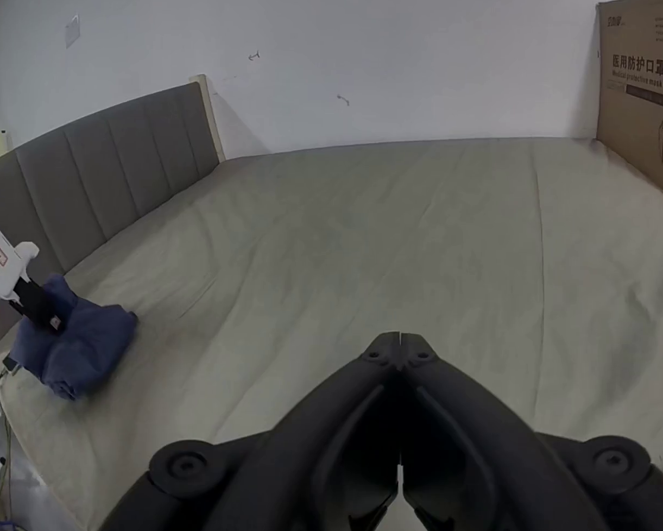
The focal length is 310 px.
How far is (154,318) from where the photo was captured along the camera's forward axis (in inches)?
17.92

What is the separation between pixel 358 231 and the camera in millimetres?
547

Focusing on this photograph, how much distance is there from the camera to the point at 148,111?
2.809 ft

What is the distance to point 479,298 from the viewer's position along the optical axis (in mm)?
355

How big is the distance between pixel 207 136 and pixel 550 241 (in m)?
1.237

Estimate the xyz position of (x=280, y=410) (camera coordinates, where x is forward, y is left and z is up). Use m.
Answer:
(0.300, 0.057, -0.149)

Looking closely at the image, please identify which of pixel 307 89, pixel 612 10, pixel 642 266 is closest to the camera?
pixel 642 266

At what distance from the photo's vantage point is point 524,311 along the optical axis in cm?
31.6

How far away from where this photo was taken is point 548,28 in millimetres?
596

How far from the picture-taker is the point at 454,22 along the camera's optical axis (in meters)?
0.702

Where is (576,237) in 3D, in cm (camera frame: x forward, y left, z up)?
(38.6, -38.7, 3.0)

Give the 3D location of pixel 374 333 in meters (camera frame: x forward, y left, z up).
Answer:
(0.355, -0.047, -0.080)

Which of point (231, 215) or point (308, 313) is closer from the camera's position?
point (308, 313)

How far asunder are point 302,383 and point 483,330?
207 millimetres

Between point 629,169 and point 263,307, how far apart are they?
0.909 m

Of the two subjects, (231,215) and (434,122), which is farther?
(434,122)

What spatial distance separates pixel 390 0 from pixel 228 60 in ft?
2.190

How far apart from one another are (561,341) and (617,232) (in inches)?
10.90

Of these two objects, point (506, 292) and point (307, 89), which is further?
point (307, 89)

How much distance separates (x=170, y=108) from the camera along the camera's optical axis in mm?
942

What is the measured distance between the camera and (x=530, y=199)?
1.669 feet

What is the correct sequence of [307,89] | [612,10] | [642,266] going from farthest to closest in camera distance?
[307,89]
[612,10]
[642,266]

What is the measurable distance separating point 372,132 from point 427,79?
0.276 meters
